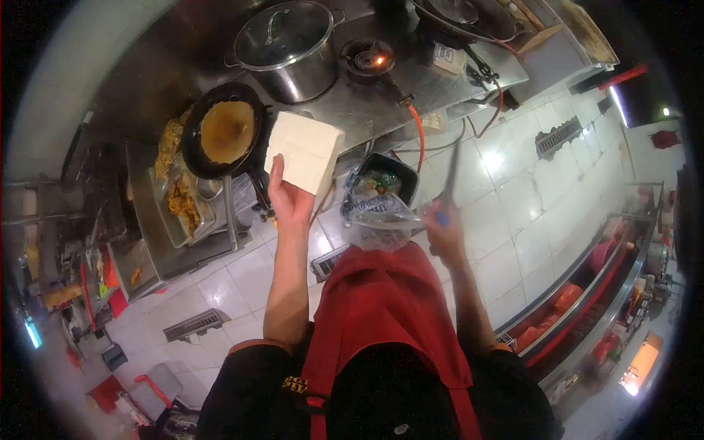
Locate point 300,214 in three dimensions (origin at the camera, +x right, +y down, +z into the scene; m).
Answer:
(-0.083, -0.012, 0.395)

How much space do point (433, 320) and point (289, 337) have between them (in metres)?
0.246

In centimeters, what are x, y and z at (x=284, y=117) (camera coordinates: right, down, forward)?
(-10.8, -17.8, 34.8)

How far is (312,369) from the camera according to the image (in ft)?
0.734

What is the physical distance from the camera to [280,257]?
39.0cm

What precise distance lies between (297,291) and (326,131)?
0.906 feet

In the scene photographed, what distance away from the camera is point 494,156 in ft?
4.469

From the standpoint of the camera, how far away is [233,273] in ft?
4.780

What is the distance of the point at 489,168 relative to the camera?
1366 mm

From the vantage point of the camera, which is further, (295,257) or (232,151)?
(232,151)

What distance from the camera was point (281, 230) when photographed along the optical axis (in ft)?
1.279

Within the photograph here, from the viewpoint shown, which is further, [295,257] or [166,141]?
[166,141]

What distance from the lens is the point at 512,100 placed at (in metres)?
1.203

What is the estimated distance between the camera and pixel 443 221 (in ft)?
1.251

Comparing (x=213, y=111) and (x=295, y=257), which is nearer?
(x=295, y=257)

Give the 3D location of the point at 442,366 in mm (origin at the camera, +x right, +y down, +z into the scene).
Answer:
(114, 174, 213)

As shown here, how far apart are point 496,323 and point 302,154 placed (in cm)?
189.7

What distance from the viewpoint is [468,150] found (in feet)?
4.529

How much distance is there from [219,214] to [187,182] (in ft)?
0.667

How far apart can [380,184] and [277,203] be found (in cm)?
74.8

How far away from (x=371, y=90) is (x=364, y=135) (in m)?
0.183
